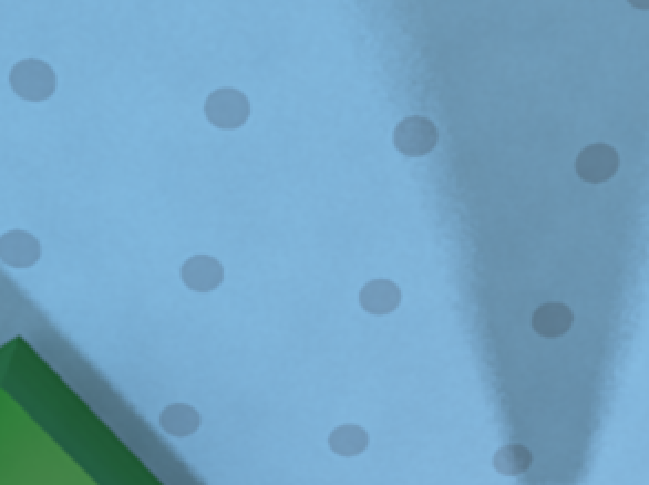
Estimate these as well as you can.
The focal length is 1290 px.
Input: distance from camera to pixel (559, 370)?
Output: ~134 millimetres
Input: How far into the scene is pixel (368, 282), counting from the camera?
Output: ~128 millimetres
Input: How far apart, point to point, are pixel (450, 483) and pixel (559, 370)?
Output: ~18 millimetres
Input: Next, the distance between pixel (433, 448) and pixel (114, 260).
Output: ~40 millimetres
